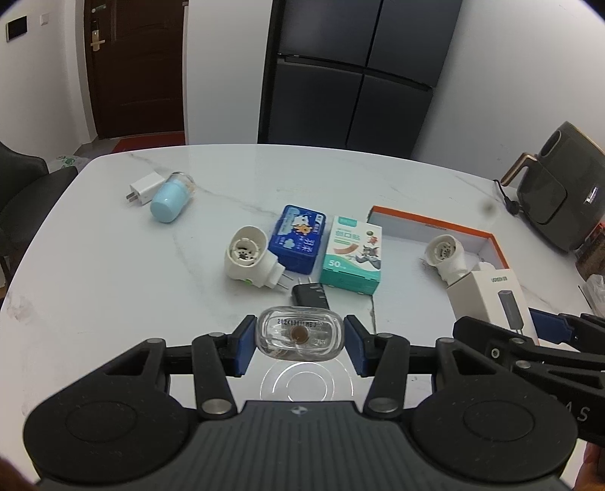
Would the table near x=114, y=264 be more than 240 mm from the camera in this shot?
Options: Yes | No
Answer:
Yes
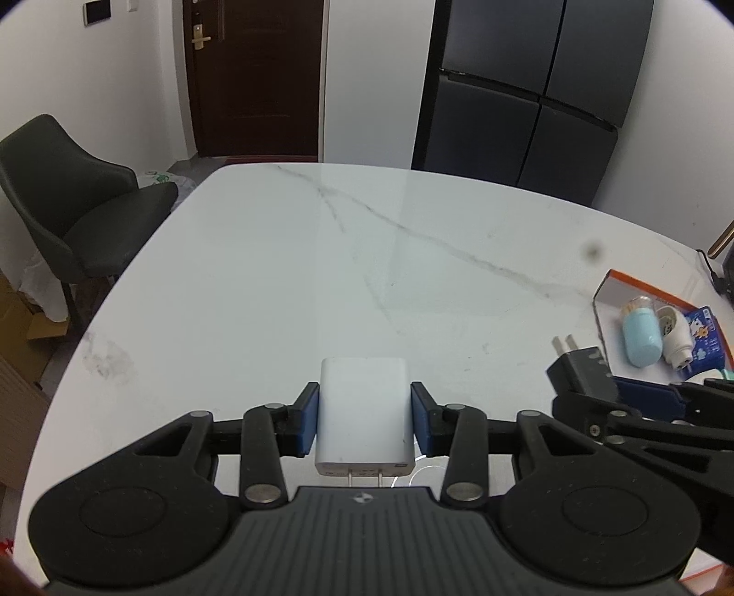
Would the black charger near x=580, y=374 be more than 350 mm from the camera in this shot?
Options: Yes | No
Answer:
No
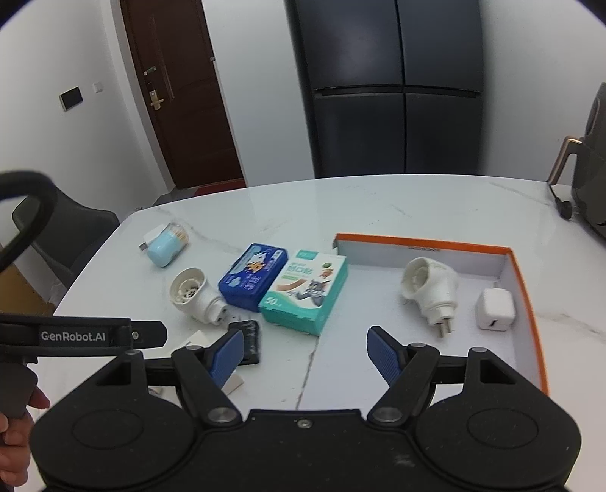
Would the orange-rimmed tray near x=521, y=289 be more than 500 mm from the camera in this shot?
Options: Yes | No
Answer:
No
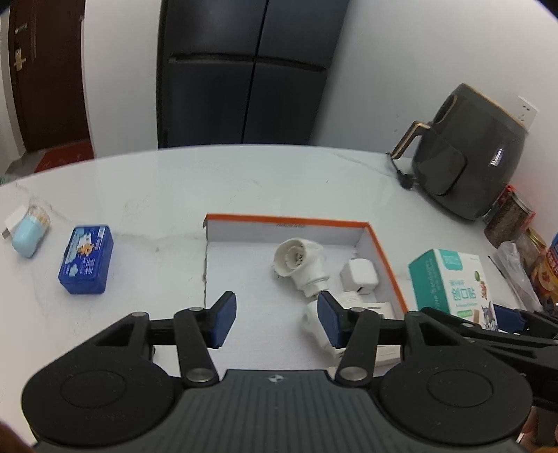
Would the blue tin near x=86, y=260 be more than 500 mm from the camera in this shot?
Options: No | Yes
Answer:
No
